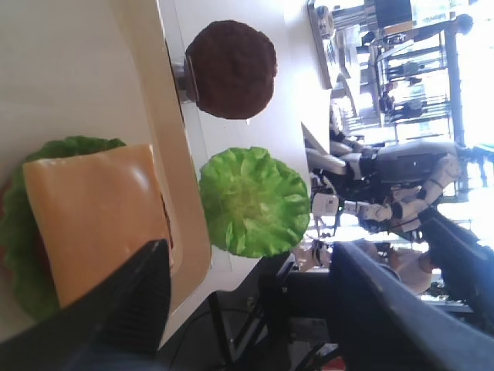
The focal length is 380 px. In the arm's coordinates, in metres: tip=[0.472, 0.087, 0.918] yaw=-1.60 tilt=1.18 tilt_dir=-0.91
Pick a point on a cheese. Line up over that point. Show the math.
Cheese: at (96, 204)
Where the gripper would land: (41, 262)
Error right in the picture ≈ 0.021 m
Error up in the picture ≈ 0.028 m
Picture right, in the arm's axes = (cos(yaw), sin(yaw)) = (cos(-1.60), sin(-1.60)) = (-0.029, -1.000)
Picture up, in the arm's axes = (-sin(yaw), cos(yaw)) = (1.000, -0.029)
Move = error right * picture right + error up * picture up = 0.021 * (-0.029, -1.000) + 0.028 * (1.000, -0.029) = (0.027, -0.022) m
New position = tip + move = (0.472, 0.087) + (0.027, -0.022) = (0.499, 0.065) m
Length of the move = sqrt(0.027^2 + (-0.022)^2) = 0.035 m
Lined up already (within 0.02 m)? 0.035 >= 0.02, so no
